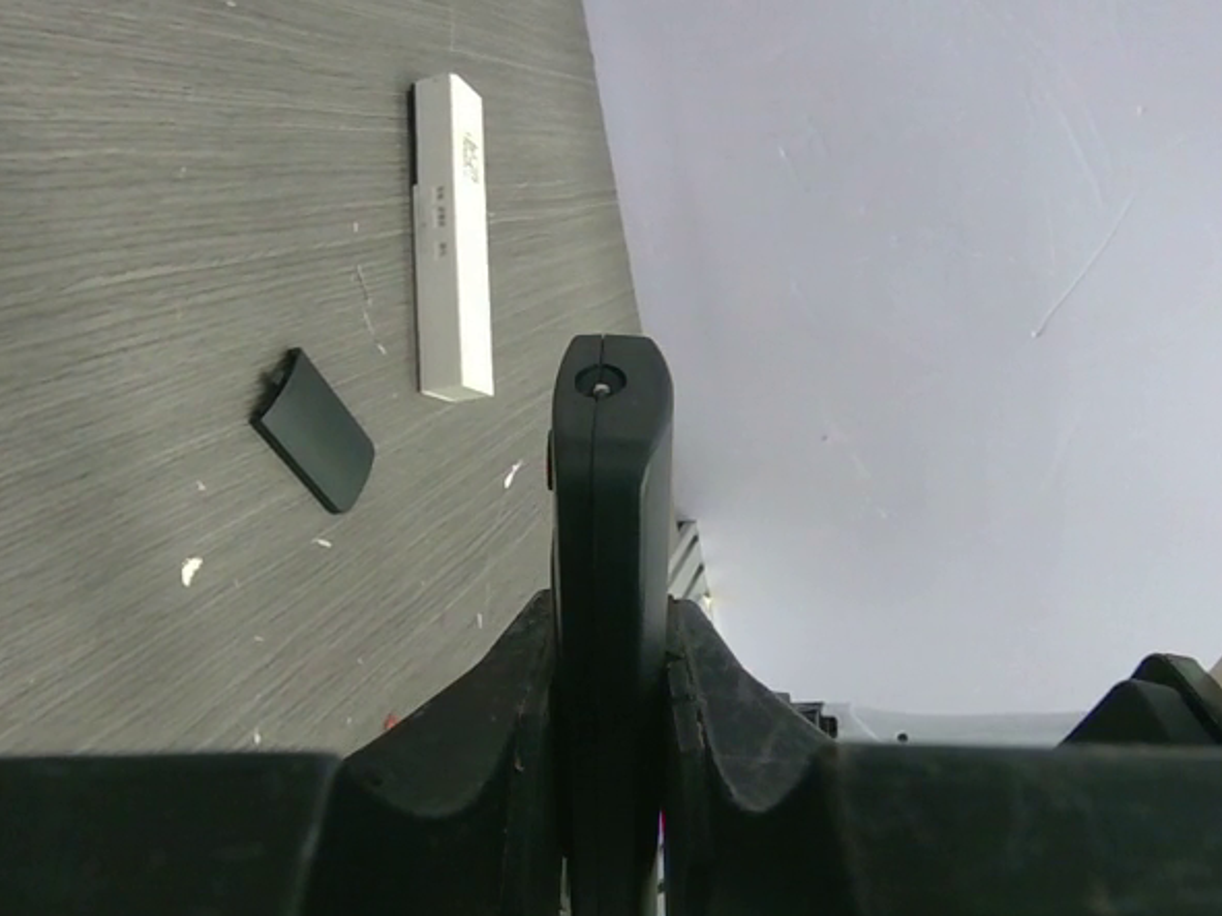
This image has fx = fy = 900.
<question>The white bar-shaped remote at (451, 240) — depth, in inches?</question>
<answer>Approximately 16.3 inches.</answer>
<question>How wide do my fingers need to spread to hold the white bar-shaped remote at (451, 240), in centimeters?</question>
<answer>Approximately 3.4 centimeters.</answer>
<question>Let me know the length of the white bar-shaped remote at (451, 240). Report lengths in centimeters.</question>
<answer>Approximately 15.5 centimeters.</answer>
